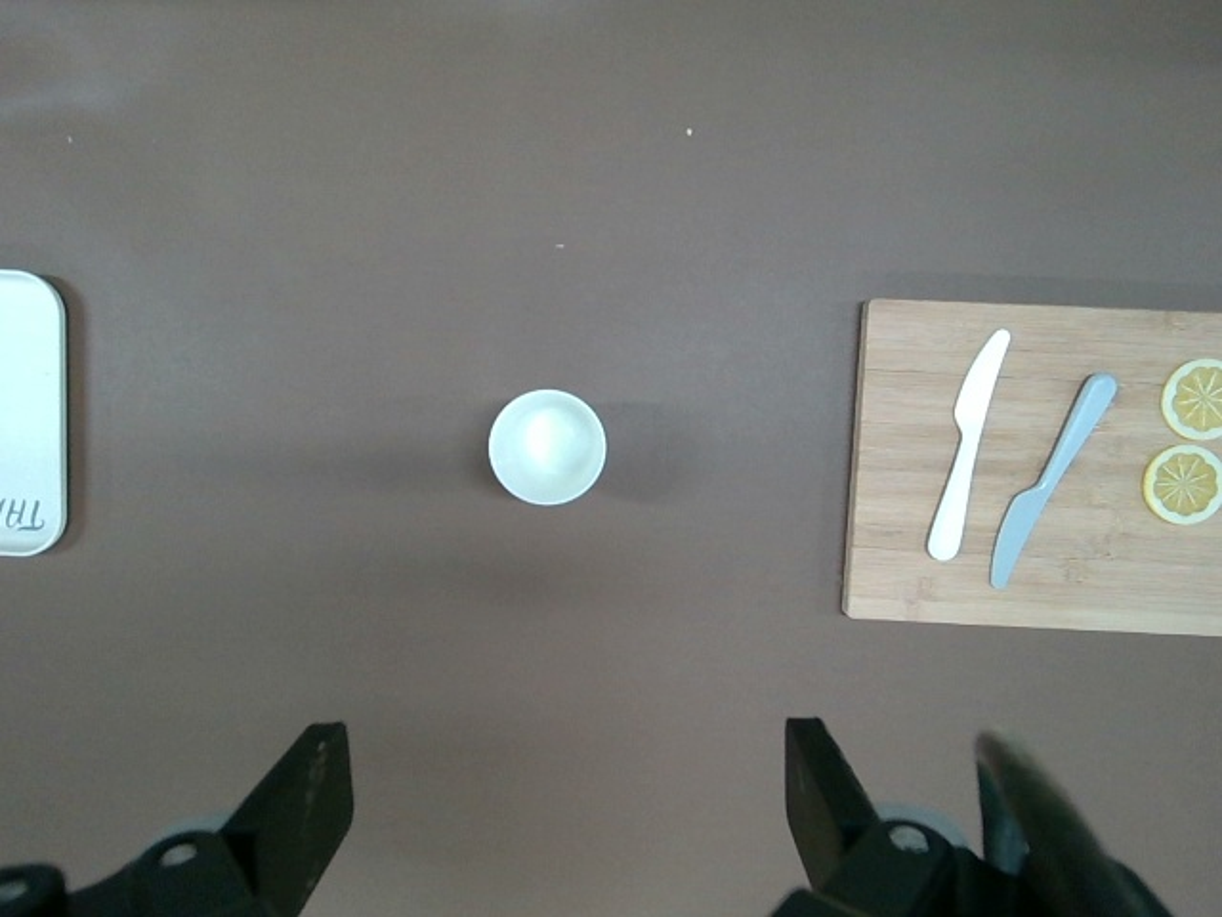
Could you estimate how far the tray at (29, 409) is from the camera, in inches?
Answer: 22.5 in
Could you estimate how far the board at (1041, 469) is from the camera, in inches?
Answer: 21.4 in
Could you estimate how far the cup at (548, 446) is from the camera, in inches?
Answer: 21.1 in
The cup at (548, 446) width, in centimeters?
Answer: 7.9 cm
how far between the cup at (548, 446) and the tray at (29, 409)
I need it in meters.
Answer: 0.413 m
